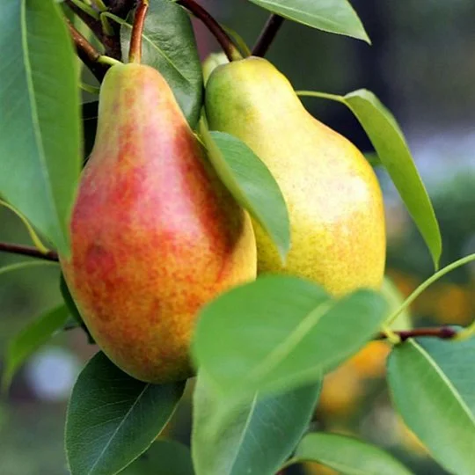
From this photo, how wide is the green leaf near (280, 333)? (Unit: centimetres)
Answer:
3.2cm
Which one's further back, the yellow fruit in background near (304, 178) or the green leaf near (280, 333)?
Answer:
the yellow fruit in background
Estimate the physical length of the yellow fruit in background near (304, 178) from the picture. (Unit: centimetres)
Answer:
10.1cm
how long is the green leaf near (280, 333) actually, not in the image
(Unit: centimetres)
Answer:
5.6cm
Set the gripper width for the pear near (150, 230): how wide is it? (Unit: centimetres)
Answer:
6.2cm
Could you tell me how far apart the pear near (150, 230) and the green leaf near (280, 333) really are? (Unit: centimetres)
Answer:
9.5cm
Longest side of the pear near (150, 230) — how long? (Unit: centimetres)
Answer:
11.0cm
